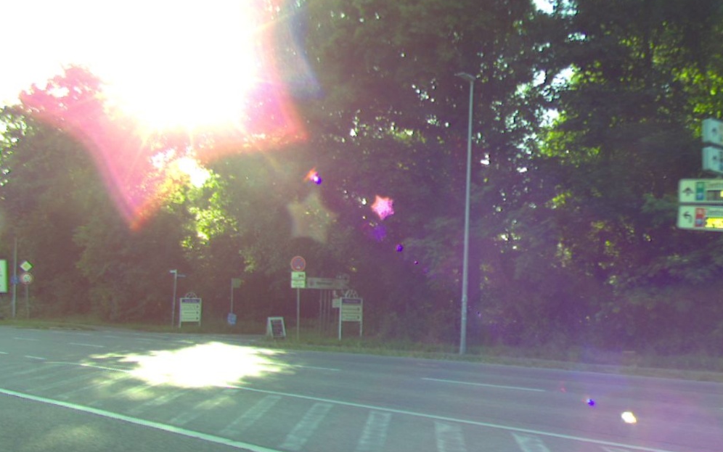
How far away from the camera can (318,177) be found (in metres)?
27.8

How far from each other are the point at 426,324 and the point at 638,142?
11634mm

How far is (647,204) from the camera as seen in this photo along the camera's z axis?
18.2 metres

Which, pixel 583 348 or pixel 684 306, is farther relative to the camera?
pixel 583 348

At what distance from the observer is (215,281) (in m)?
43.6

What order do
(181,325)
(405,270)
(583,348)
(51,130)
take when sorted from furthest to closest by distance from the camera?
(51,130) → (181,325) → (405,270) → (583,348)

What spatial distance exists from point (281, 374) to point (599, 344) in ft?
32.9

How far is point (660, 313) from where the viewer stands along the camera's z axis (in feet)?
64.5

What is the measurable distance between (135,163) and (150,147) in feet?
3.61

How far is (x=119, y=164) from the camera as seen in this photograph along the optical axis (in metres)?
48.1

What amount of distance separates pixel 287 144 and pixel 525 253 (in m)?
13.6

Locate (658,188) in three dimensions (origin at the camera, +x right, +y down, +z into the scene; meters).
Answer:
(9.48, -1.21, 22.36)

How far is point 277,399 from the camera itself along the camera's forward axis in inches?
446

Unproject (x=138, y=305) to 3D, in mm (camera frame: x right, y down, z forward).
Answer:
(-13163, 4707, 45027)

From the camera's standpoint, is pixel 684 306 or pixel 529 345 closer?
pixel 684 306

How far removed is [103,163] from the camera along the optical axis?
151 feet

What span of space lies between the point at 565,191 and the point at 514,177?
1806mm

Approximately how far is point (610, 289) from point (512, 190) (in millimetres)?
5317

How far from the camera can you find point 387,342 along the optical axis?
27.4 meters

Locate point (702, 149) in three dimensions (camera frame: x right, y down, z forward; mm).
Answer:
(9553, -2111, 19547)

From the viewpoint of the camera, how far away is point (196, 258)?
143ft

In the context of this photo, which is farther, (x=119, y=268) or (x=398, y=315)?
(x=119, y=268)

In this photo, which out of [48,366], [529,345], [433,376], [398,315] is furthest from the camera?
[398,315]
